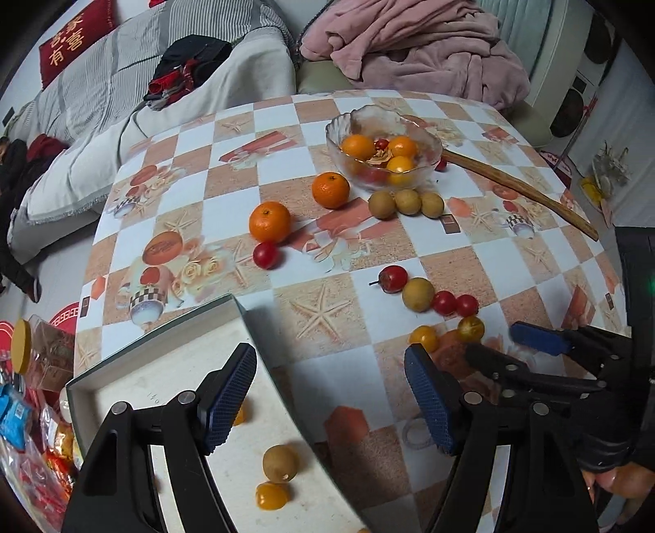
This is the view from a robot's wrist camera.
Q1. Not the length, the width: how wide is the red cherry tomato seen at (265, 254), in m? A rough figure will do.
A1. Just about 0.02 meters.

Q2. Who's farther from the camera here, the bowl seen at (371, 121) or the red cherry tomato seen at (265, 254)?
A2. the bowl

